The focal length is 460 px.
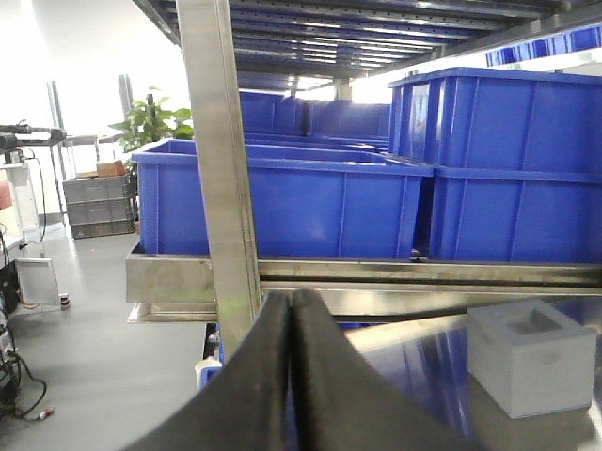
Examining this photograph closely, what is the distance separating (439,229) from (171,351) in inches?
70.09

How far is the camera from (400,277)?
2.386 ft

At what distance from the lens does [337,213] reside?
2.478 feet

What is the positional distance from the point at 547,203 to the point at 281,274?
0.462 meters

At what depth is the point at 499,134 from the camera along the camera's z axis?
75.7 cm

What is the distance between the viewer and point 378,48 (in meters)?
1.579

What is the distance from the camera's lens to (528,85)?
0.737m

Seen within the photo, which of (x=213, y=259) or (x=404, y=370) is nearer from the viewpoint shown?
(x=404, y=370)

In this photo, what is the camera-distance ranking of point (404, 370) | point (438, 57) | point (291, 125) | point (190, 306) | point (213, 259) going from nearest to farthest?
point (404, 370) → point (213, 259) → point (190, 306) → point (438, 57) → point (291, 125)

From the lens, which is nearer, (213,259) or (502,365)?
(502,365)

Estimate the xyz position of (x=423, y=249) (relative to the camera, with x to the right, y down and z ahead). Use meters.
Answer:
(0.232, 0.076, 0.822)

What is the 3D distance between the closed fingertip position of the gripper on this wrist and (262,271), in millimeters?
591

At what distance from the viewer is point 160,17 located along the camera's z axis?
1014 millimetres

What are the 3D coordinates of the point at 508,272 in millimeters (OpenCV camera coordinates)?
(344, 106, 746)

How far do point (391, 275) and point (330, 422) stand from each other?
68.3 cm

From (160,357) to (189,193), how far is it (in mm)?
1696

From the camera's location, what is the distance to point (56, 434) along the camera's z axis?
1696 mm

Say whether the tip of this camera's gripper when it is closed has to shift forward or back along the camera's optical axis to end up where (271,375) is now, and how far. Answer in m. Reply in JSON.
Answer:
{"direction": "back", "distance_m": 0.042}

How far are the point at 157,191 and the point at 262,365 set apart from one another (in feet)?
2.199

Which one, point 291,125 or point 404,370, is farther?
point 291,125

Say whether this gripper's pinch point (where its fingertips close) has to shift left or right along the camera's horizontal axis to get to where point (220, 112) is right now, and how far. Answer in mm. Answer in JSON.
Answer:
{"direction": "left", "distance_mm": 93}

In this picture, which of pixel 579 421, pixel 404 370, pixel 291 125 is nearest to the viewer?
pixel 579 421

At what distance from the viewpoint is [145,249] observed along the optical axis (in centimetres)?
74.3

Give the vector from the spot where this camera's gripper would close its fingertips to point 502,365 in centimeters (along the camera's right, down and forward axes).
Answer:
(21.3, 13.2, 35.4)

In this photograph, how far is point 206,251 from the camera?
744 mm

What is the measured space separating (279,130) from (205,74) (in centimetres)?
141.4

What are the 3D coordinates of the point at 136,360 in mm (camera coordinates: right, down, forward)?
(-721, 717, 2172)
